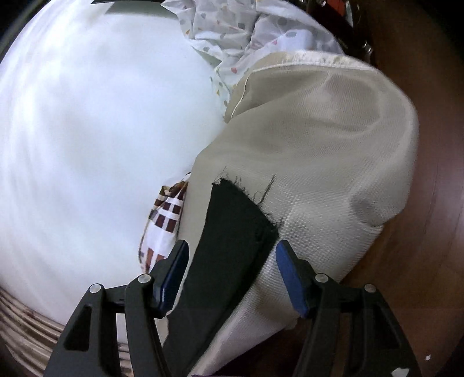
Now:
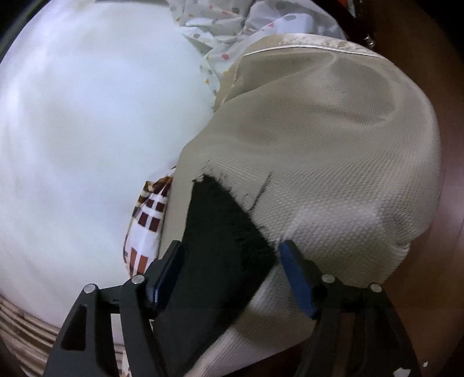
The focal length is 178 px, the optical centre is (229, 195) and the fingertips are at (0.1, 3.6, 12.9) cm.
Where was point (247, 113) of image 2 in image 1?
[257, 126]
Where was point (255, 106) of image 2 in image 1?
[264, 119]
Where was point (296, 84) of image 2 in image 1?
[299, 100]
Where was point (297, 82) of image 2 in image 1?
[299, 99]
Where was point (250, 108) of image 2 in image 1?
[258, 121]
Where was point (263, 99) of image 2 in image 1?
[271, 113]
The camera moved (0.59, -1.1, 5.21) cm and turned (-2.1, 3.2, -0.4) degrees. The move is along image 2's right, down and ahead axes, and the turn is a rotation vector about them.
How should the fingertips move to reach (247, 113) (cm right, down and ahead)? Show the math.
In image 1: (257, 126)
Lens distortion: small
With the camera's turn undone = (257, 126) rotated by (2.1, -3.2, 0.4) degrees = (248, 119)
Parallax in y = 119 - 113 = 6 px, too small to triangulate
Estimated depth ≈ 30.4 cm
Right of the camera ≈ 3.3 cm
Down from the camera ≈ -15.2 cm
From the fingertips = (right, down, depth) - fingertips = (3.3, -15.2, 30.4) - (0.1, 3.6, 12.9) = (3.2, -18.8, 17.5) cm
Would closing now pinch that exact spot? no
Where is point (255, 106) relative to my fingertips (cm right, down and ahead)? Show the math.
In image 1: (264, 119)
Lens distortion: too large to triangulate
Estimated depth ≈ 29.1 cm
Right of the camera ≈ 4.7 cm
Down from the camera ≈ -16.2 cm
From the fingertips = (right, down, depth) - fingertips = (4.7, -16.2, 29.1) - (0.1, 3.6, 12.9) = (4.6, -19.8, 16.2) cm
Would closing now pinch that exact spot? no
